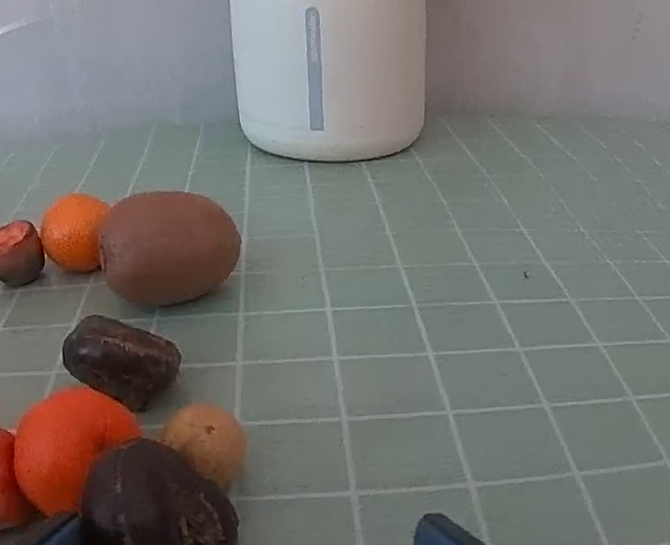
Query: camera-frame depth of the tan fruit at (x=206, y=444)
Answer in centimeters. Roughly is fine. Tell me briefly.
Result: Roughly 18 centimeters from the viewpoint.
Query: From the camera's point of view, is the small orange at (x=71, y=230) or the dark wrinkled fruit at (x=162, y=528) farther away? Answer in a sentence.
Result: The small orange is further.
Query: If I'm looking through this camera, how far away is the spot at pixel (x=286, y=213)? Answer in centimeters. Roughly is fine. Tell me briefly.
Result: Roughly 36 centimeters.
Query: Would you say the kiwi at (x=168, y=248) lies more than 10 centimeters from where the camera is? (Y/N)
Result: Y
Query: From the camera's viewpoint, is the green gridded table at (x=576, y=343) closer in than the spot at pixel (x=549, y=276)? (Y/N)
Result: Y
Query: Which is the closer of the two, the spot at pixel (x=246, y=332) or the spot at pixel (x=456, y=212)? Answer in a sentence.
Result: It looks like the spot at pixel (x=246, y=332) is nearer.
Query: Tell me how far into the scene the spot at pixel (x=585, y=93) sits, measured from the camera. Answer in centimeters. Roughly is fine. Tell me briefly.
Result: 53 centimeters from the camera.
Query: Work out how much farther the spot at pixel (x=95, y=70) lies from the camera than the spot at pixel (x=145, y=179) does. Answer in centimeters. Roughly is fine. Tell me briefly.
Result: 9 centimeters.
